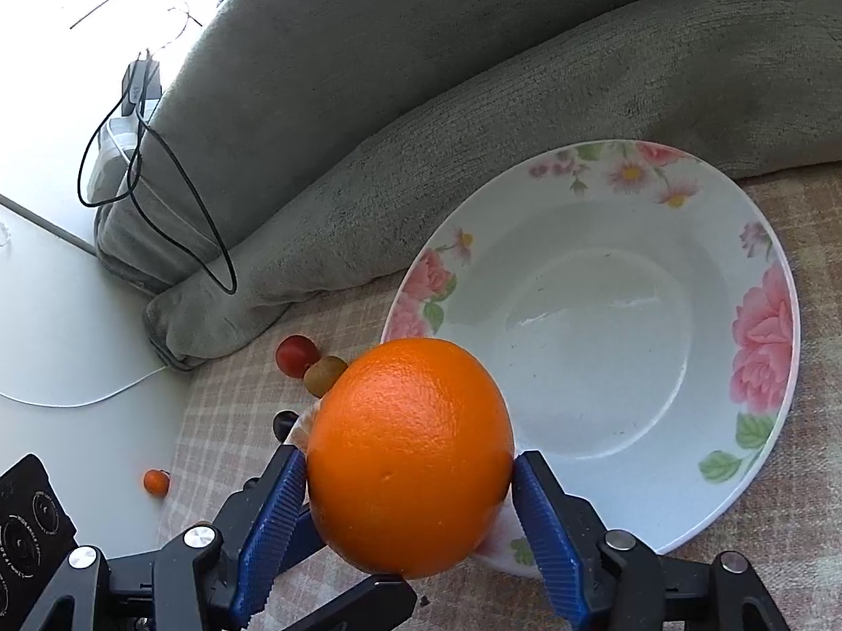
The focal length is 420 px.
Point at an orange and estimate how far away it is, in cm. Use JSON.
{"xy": [410, 449], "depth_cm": 10.1}
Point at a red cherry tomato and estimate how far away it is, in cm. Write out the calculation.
Position in the image: (297, 351)
Opposite edges: (281, 371), (310, 339)
Size in the image = sqrt((310 - 281)^2 + (371 - 339)^2) = 43 px
Physical size: about 3.2 cm
Depth = focal length * physical size / size in the image = 420 * 3.2 / 43 = 31.3 cm
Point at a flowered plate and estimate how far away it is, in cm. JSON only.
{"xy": [614, 280], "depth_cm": 15.9}
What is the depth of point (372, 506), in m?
0.100
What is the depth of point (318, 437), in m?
0.114
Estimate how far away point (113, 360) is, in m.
0.452
